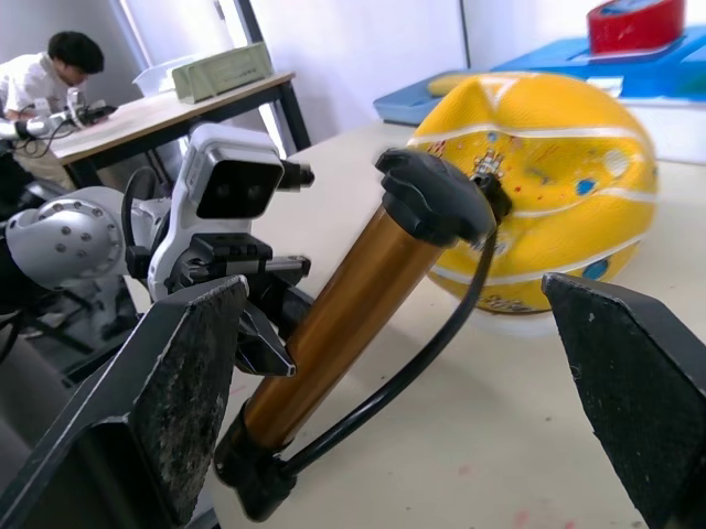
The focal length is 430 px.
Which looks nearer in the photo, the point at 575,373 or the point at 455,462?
the point at 575,373

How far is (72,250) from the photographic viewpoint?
0.280m

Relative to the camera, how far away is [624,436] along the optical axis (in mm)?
74

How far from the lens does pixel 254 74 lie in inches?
58.81

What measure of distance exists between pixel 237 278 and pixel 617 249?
0.743ft

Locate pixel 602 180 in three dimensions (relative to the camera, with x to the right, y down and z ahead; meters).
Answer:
(0.142, -0.047, 0.247)

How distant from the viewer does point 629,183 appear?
23.0 cm

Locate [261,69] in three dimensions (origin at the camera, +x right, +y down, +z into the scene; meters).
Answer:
(-0.326, -0.672, 1.500)

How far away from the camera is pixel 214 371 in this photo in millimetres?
82

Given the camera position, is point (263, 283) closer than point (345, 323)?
No

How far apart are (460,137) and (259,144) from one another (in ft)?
0.496

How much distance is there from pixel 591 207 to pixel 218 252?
203mm

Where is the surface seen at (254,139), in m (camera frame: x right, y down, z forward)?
(-0.054, -0.066, 0.232)

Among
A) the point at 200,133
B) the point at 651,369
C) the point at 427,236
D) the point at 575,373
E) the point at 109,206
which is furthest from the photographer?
the point at 109,206

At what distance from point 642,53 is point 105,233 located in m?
0.553

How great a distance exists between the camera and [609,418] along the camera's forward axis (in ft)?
0.257

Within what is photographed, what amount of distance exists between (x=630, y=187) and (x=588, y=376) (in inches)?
7.38

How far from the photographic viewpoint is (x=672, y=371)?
62mm

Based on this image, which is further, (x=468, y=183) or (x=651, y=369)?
(x=468, y=183)

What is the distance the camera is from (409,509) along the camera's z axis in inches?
8.58

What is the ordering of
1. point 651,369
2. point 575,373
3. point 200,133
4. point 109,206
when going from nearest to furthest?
point 651,369, point 575,373, point 200,133, point 109,206

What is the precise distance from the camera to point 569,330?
0.091m

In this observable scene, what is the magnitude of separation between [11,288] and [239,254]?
0.588 feet
